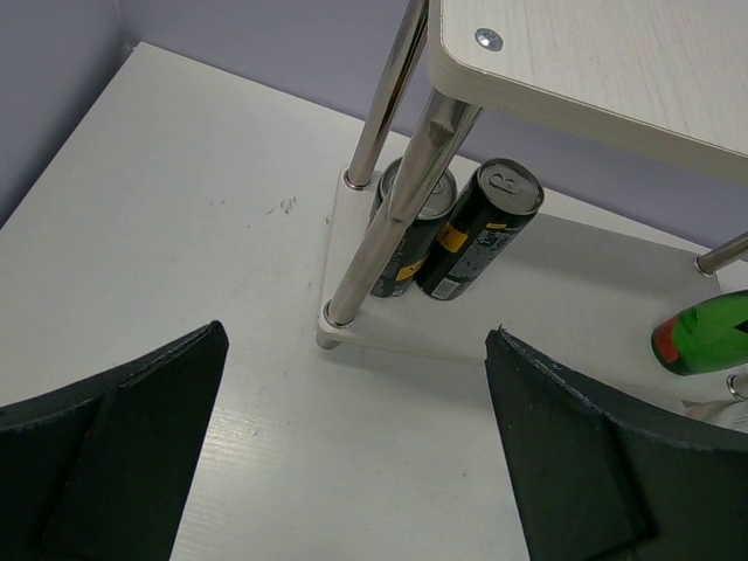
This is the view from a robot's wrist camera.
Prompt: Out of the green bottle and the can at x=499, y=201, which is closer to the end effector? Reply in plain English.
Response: It would be the can.

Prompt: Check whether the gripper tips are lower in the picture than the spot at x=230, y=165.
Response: Yes.

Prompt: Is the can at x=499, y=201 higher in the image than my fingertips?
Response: Yes.

